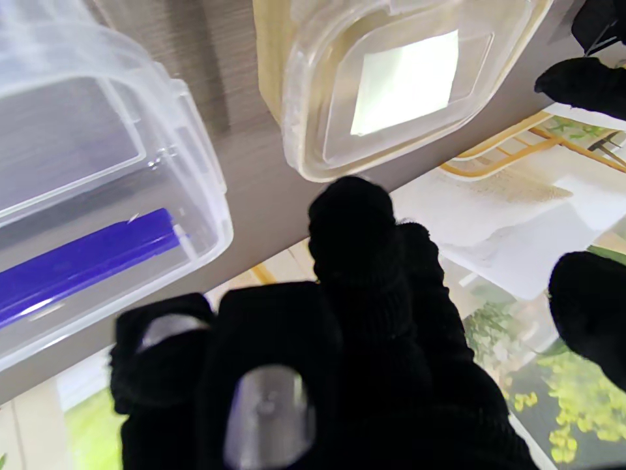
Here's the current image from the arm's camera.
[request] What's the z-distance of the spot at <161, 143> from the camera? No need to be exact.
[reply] 20 centimeters
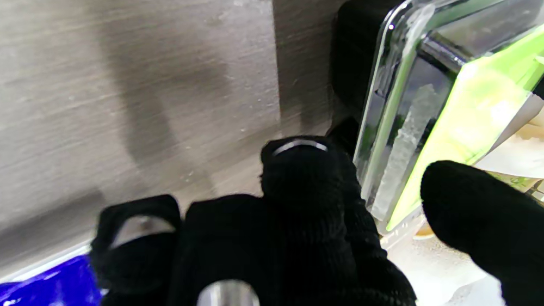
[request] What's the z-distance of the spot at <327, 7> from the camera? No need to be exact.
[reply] 13 centimeters
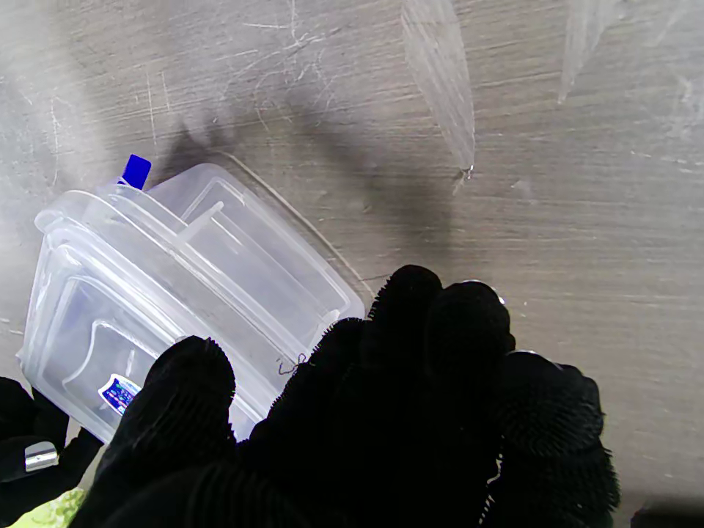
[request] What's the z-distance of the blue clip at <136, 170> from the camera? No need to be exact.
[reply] 20 centimeters
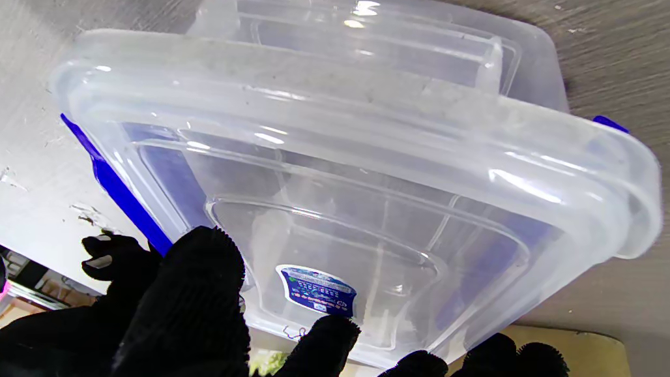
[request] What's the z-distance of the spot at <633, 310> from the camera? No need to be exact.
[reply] 22 centimeters
